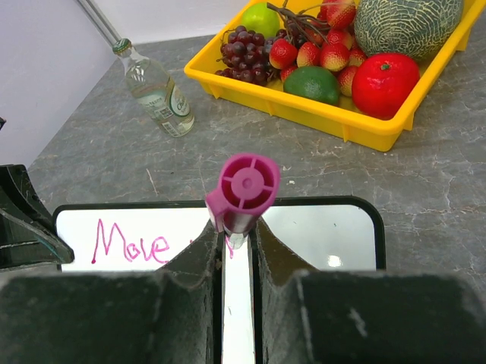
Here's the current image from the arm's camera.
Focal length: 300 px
the bottle grasp width (mm): 62
the magenta marker @ [248, 182]–the melon @ [414, 28] distance (mm): 373
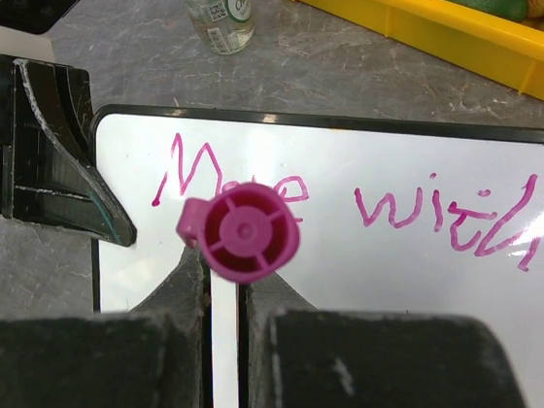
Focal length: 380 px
the magenta-capped marker grasp width (mm): 17
the lettering @ [484, 244]–the magenta-capped marker @ [245, 230] distance (mm): 131
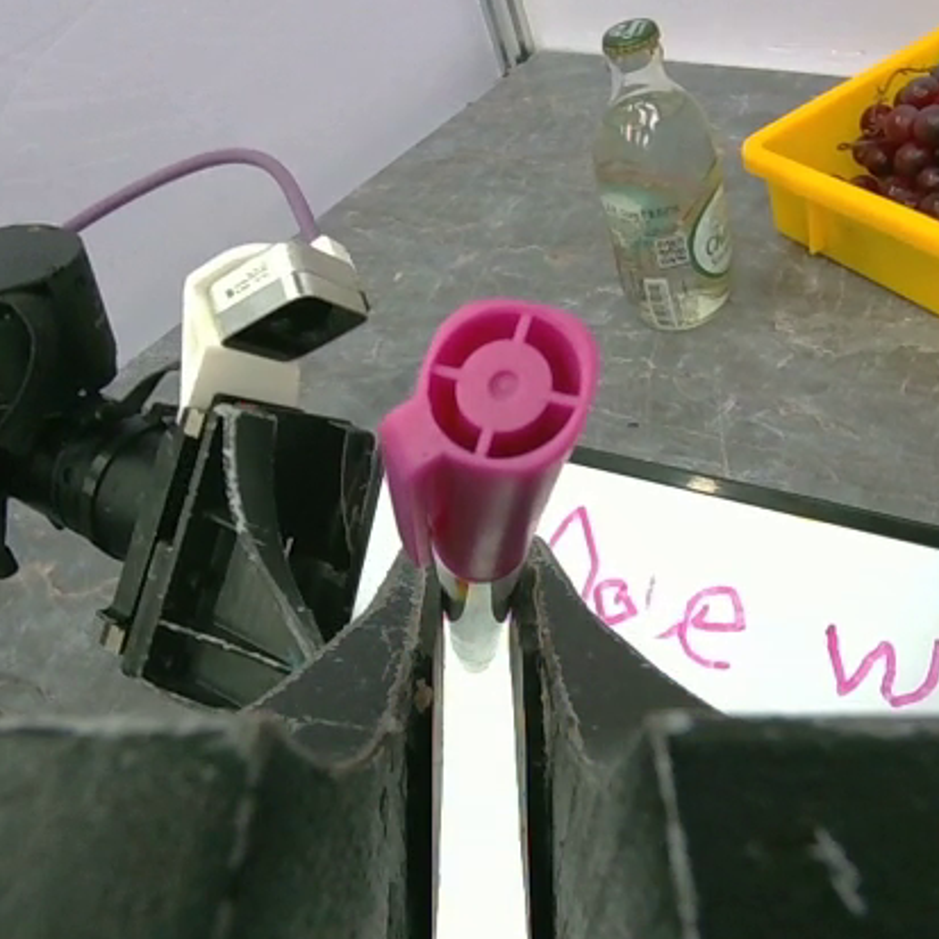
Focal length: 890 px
the whiteboard @ [776, 610]–the magenta-capped marker @ [524, 410] distance (mm): 193
